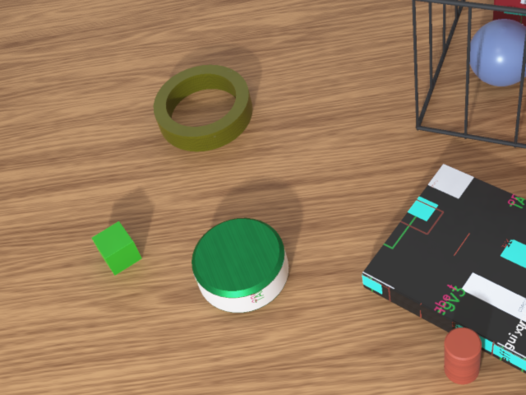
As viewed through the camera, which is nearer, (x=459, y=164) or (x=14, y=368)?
(x=14, y=368)

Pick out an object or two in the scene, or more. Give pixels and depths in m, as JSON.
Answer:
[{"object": "ball", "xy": [498, 52], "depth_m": 0.836}, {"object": "cylinder", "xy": [462, 355], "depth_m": 0.665}]

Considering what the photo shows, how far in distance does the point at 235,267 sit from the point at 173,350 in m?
0.092

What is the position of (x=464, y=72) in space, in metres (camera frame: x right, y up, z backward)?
(0.212, 0.131, -0.904)

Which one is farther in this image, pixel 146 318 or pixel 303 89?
pixel 303 89

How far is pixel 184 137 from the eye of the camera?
2.900ft

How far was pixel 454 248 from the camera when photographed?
0.750 metres

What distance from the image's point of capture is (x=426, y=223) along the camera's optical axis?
2.529 feet

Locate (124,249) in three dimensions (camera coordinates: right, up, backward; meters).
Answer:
(-0.129, -0.049, -0.804)

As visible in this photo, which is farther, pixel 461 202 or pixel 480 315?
pixel 461 202

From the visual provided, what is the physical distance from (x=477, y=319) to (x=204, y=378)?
236 millimetres

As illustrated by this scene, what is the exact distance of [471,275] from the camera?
2.402 feet

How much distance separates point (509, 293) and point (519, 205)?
0.091 metres

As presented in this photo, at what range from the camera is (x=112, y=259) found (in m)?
0.803

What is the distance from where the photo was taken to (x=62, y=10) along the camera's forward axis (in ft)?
3.534

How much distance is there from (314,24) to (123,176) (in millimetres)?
285

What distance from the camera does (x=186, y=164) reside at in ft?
2.922

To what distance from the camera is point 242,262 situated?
30.06 inches
